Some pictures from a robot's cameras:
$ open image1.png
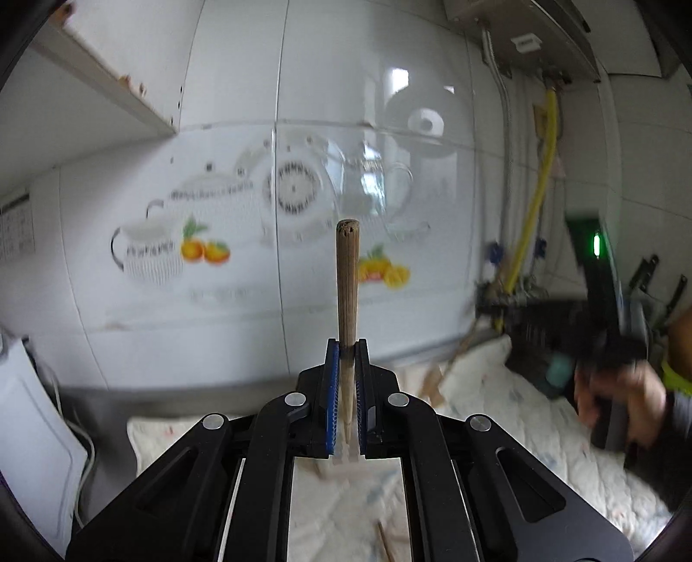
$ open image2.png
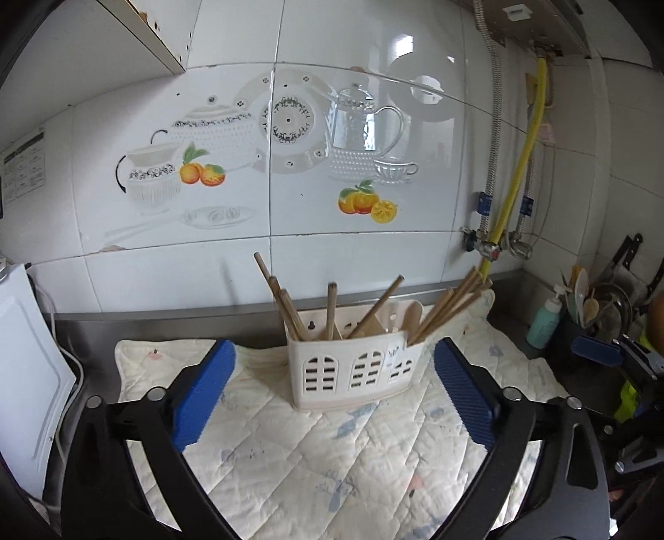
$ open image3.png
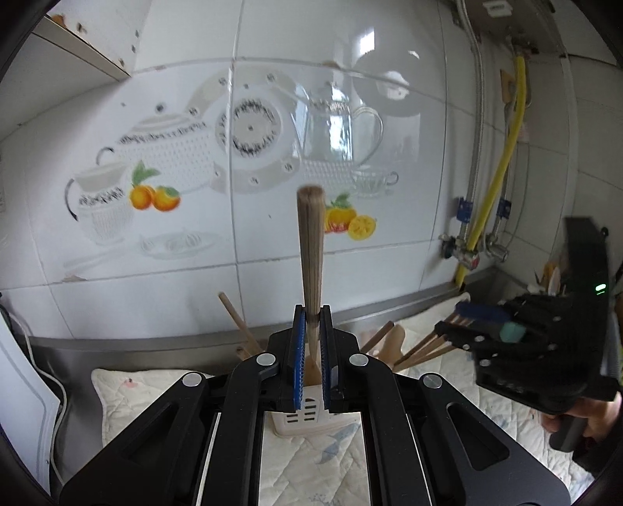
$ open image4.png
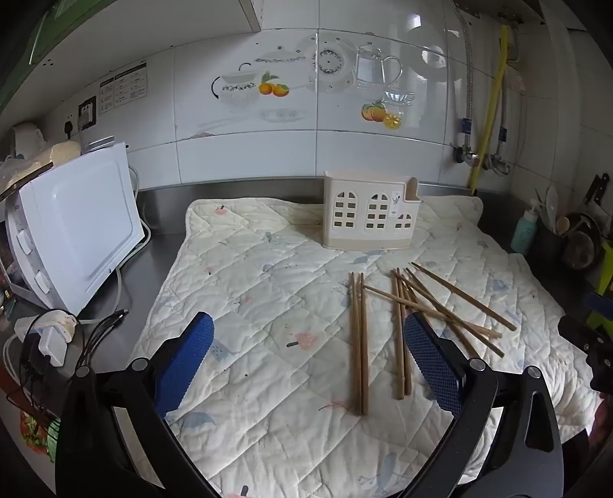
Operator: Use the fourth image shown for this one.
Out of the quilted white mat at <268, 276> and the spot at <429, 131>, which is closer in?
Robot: The quilted white mat at <268, 276> is the nearer one.
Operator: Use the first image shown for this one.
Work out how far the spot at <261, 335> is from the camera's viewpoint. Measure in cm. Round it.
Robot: The spot at <261, 335> sits about 35 cm away.
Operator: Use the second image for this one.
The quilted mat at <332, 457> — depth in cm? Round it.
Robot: The quilted mat at <332, 457> sits about 26 cm away.
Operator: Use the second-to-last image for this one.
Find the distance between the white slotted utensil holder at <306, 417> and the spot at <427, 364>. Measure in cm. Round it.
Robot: Estimated: 27 cm.
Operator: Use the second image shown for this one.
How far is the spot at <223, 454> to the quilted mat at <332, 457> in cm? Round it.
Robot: The distance is about 14 cm.
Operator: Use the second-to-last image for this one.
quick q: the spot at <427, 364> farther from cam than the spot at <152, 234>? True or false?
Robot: True.
